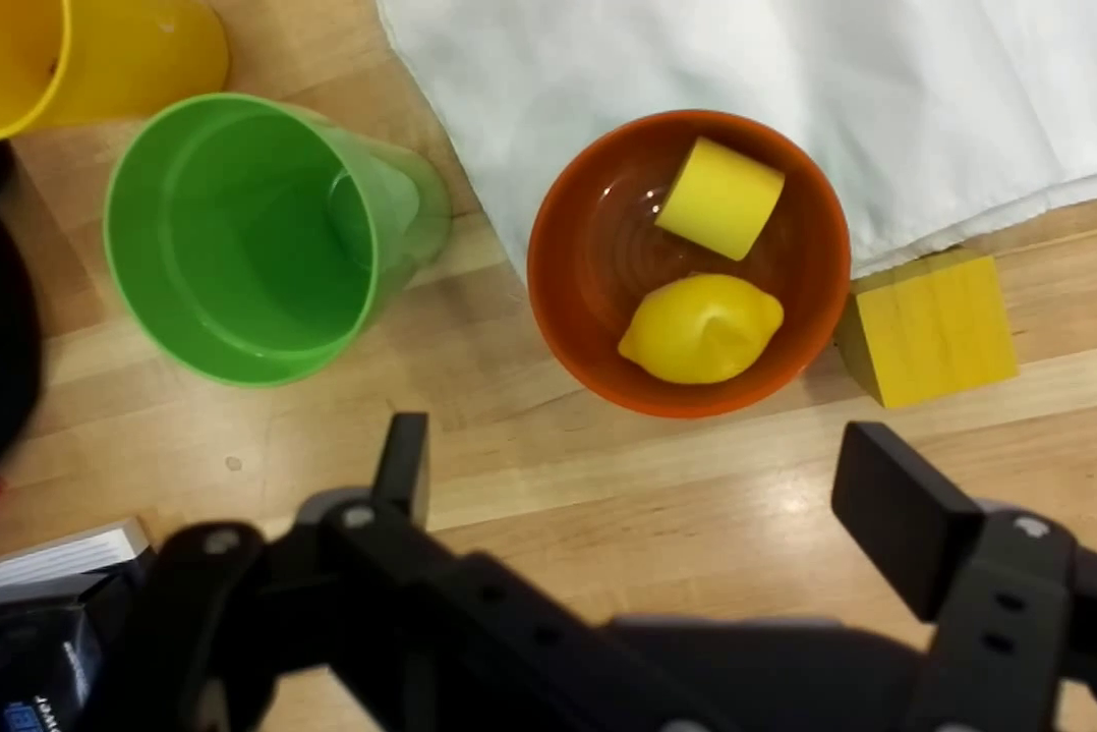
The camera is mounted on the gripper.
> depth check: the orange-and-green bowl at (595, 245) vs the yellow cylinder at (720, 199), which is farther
The orange-and-green bowl
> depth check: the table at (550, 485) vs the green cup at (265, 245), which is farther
The table
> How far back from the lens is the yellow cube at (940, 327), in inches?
About 11.4 inches
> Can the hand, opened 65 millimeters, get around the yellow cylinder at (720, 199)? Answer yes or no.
Yes
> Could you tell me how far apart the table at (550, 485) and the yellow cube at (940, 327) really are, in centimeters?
About 19.2 centimeters
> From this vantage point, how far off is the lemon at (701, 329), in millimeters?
About 285 millimeters
